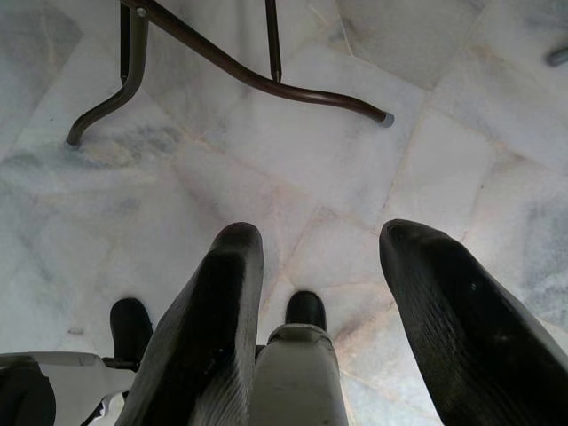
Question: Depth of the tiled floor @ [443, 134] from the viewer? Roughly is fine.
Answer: 685 millimetres.

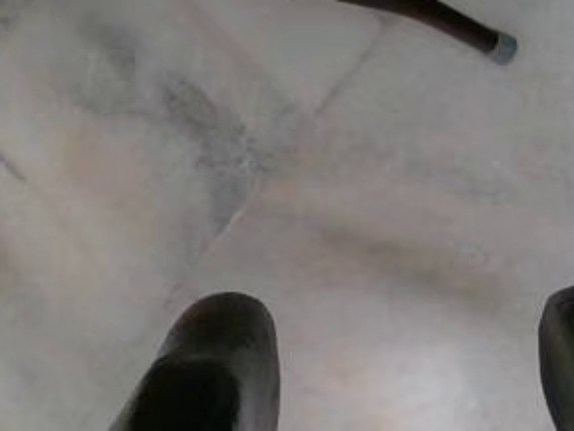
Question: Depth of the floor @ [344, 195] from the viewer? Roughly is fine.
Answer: 706 millimetres.

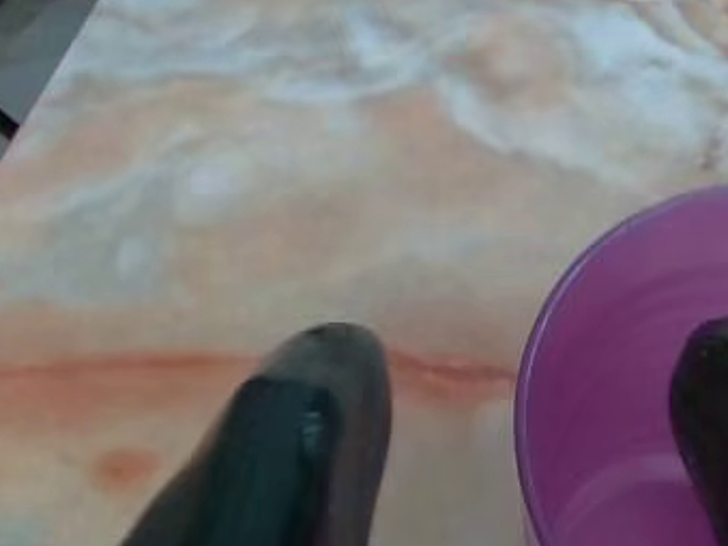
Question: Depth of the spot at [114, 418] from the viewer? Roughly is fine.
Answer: 194 millimetres.

